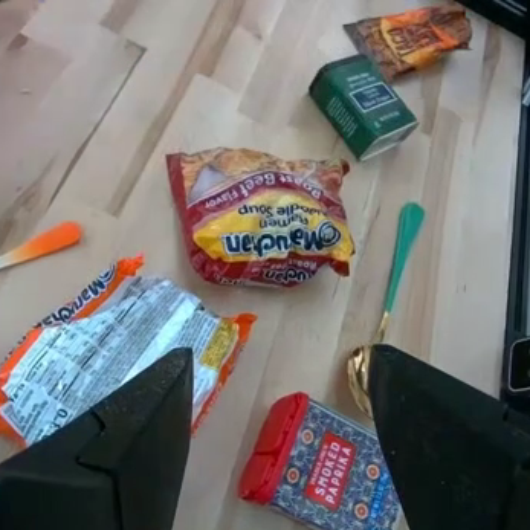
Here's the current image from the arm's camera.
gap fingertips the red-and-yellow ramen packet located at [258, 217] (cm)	23
